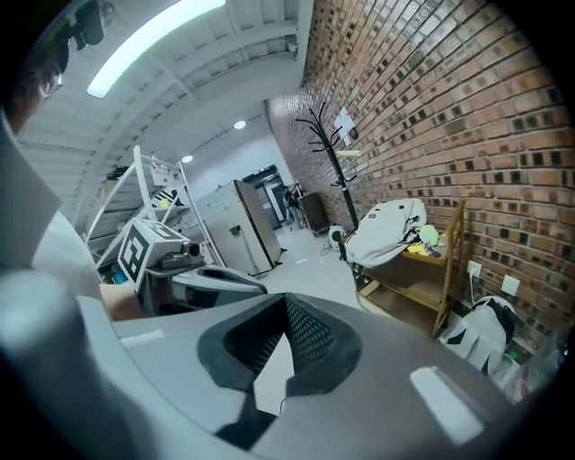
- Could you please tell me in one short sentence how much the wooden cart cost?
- I'm sorry, but the photo can't tell me what the cart cost.
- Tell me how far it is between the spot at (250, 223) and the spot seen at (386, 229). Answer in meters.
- approx 2.11 m
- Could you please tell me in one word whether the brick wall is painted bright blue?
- No
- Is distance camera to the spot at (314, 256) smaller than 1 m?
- no
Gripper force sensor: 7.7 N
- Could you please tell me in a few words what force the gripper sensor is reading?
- 7.7 N
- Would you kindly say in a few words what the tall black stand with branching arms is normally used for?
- Hanging coats and hats
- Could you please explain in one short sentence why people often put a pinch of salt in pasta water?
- Salt seasons the pasta as it cooks, giving it more flavour.
